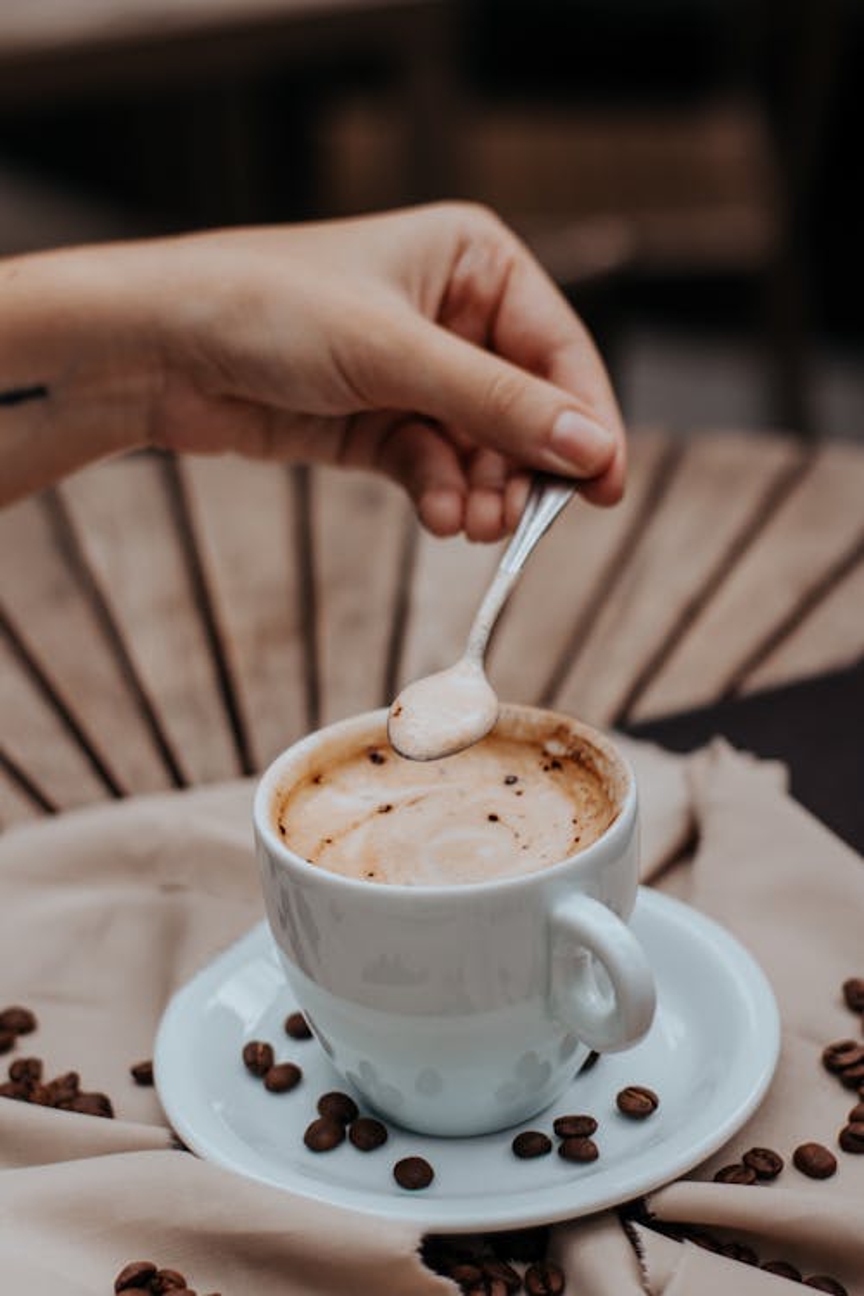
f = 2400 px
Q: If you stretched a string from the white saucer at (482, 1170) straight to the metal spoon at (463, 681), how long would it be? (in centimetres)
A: 12.5 cm
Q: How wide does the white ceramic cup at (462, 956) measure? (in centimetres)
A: 8.9 cm
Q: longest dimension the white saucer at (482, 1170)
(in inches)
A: 5.6 in
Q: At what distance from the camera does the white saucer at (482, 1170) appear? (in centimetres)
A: 53.9 cm
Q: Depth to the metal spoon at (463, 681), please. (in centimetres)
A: 60.0 cm
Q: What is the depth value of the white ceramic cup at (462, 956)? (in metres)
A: 0.522 m
